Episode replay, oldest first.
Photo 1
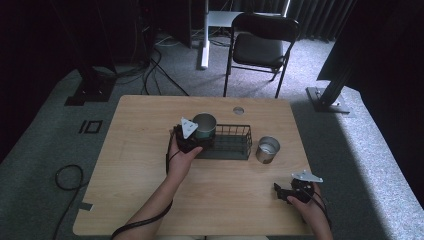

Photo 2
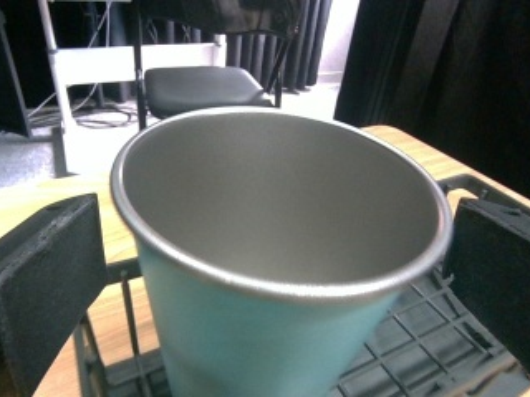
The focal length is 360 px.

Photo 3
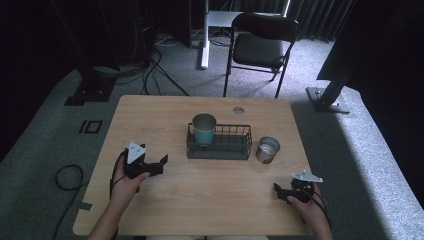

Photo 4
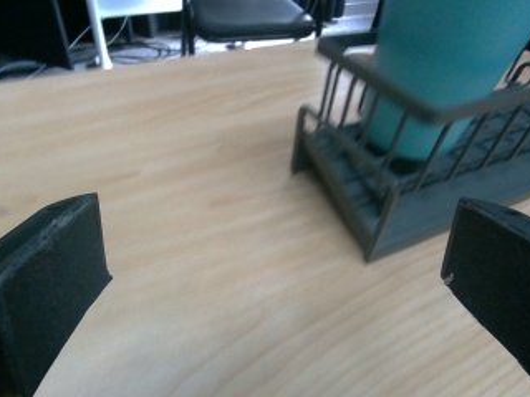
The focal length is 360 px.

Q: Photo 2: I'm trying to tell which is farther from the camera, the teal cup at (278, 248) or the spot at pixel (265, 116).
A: the teal cup at (278, 248)
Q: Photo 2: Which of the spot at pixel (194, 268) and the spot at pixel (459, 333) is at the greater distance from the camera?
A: the spot at pixel (459, 333)
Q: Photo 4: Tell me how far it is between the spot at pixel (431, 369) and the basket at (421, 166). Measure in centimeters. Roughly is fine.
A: roughly 12 centimetres
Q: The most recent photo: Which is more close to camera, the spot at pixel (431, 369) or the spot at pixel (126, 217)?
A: the spot at pixel (431, 369)
